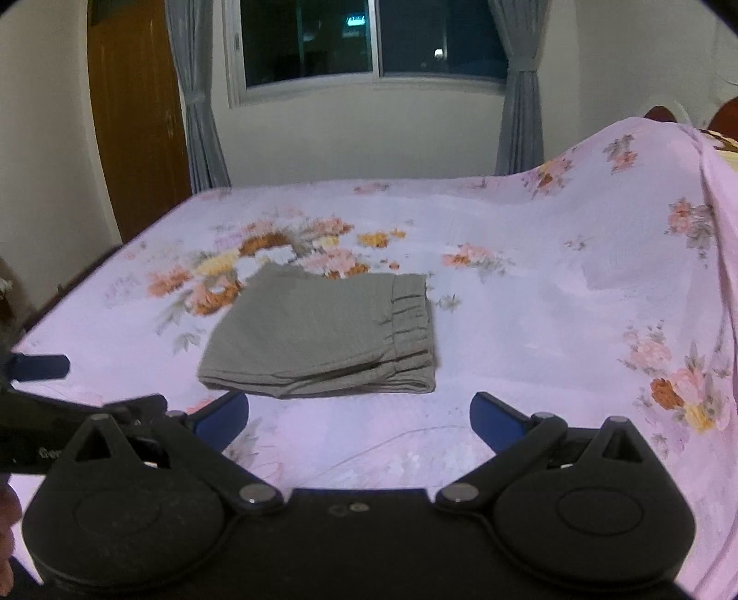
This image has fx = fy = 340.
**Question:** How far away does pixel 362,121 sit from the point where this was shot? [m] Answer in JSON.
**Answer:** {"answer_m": 1.763}

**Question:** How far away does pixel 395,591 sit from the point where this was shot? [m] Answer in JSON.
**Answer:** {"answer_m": 0.035}

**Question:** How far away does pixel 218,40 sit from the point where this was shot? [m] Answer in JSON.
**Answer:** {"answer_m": 1.468}

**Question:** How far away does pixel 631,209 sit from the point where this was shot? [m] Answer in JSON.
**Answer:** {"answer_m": 0.499}

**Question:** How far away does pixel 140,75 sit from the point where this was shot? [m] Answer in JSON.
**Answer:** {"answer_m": 1.542}

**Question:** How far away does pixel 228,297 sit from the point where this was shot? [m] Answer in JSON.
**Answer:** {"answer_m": 0.607}

